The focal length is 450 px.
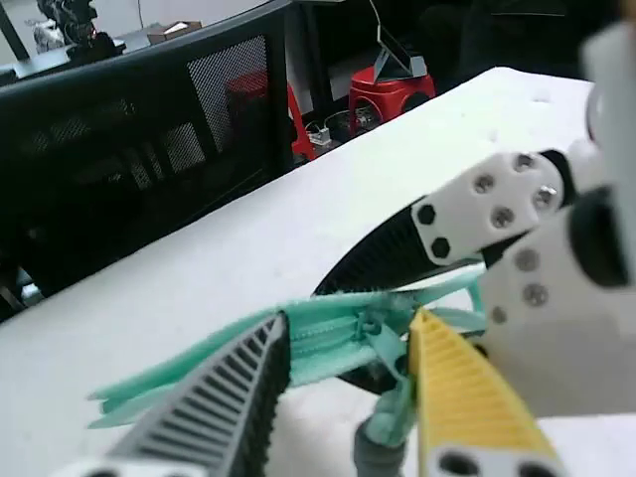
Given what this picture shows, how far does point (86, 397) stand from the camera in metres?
0.354

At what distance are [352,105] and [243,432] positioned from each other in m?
1.939

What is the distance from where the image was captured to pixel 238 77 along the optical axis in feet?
1.857

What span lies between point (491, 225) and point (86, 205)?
21.45 inches

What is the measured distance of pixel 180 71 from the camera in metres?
0.506

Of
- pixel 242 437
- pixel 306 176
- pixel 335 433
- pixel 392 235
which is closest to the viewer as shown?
pixel 242 437

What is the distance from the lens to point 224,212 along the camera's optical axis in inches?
21.21

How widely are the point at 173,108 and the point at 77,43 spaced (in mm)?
664

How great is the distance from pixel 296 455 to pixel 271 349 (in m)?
0.193

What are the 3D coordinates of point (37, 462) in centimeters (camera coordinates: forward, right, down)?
(31.5, -19.8, 15.7)

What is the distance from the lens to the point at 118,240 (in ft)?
2.011

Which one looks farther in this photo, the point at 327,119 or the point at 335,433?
the point at 327,119

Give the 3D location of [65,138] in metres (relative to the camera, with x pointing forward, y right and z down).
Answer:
(0.493, -0.277, -0.111)

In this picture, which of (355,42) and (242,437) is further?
(355,42)

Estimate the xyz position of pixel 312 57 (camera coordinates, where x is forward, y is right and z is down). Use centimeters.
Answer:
(208.5, -2.6, -84.7)

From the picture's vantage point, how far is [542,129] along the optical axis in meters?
0.539

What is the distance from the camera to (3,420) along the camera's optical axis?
1.155ft

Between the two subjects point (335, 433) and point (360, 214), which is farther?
point (360, 214)

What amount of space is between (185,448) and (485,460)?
51 mm

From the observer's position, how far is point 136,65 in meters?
0.471

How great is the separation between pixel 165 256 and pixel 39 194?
0.598 ft

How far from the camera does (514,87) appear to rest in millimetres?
652

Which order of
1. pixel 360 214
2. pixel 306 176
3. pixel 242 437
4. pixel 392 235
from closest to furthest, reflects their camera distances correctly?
pixel 242 437 < pixel 392 235 < pixel 360 214 < pixel 306 176
